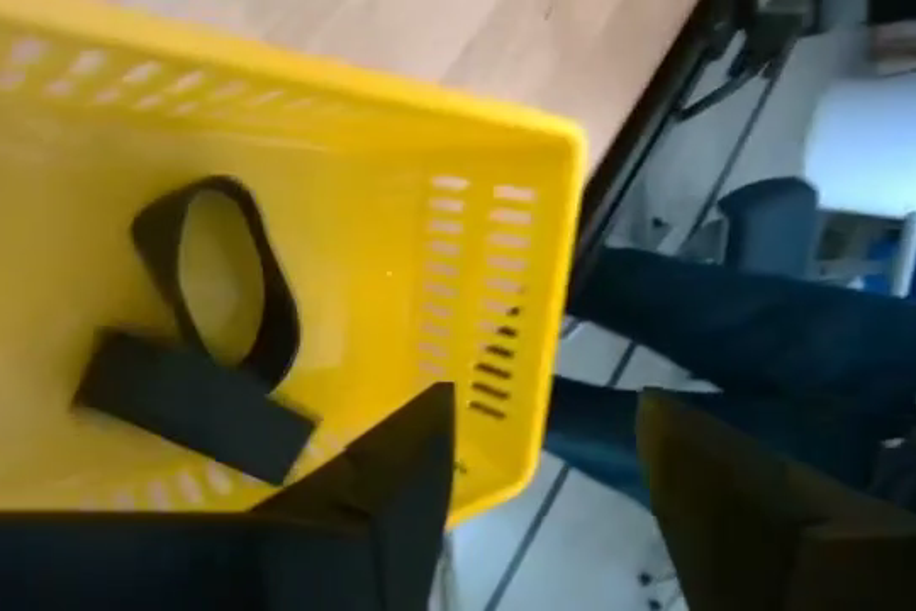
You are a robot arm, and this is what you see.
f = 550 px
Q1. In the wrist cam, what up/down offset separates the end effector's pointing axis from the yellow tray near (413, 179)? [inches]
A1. 1.4 inches up.

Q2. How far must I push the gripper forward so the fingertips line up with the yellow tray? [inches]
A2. The yellow tray: 3.4 inches.

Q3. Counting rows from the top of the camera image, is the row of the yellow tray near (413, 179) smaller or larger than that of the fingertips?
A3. The row number is smaller for the yellow tray near (413, 179).

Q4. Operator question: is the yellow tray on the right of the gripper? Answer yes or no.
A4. no

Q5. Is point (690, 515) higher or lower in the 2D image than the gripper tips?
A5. In the 2D image, point (690, 515) appears lower than the gripper tips.

